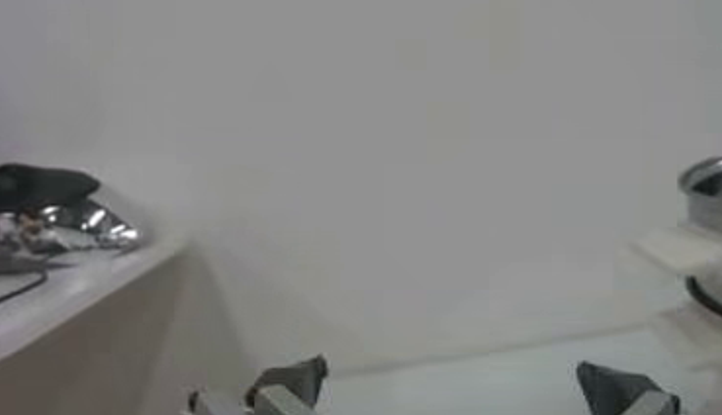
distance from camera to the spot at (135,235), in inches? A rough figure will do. 28 in
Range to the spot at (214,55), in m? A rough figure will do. 0.74 m
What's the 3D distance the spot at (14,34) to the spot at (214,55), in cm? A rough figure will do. 23 cm
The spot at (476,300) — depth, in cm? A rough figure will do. 74 cm
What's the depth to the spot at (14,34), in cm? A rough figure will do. 77 cm
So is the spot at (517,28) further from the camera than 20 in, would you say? Yep
